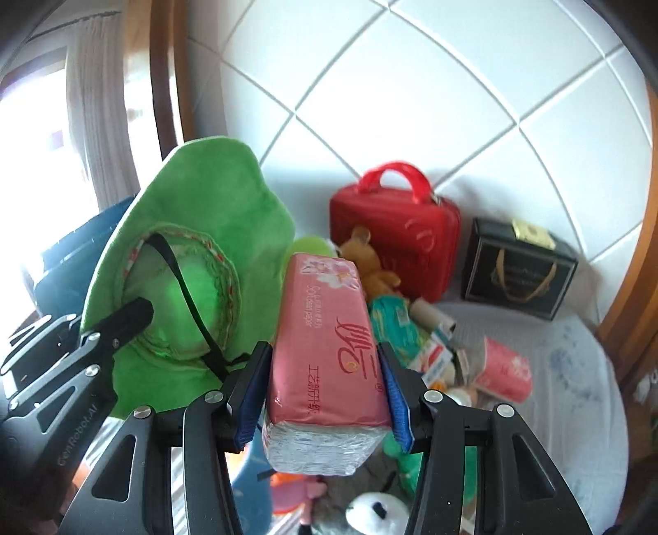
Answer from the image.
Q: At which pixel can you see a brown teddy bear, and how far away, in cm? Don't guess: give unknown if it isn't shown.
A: 366,264, 47.5 centimetres
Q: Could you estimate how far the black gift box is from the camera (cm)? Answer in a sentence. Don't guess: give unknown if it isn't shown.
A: The range from the camera to the black gift box is 42.9 centimetres.
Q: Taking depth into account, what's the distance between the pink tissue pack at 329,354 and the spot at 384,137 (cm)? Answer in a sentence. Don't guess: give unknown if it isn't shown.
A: The actual distance between the pink tissue pack at 329,354 and the spot at 384,137 is close to 60.8 centimetres.
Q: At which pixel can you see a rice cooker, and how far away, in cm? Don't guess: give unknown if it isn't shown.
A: unknown
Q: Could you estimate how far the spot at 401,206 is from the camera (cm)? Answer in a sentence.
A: Relative to the camera, the spot at 401,206 sits at a depth of 46.6 centimetres.
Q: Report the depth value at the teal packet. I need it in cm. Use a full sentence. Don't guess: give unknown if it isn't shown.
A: The distance from the camera to the teal packet comes out to 39.3 centimetres.
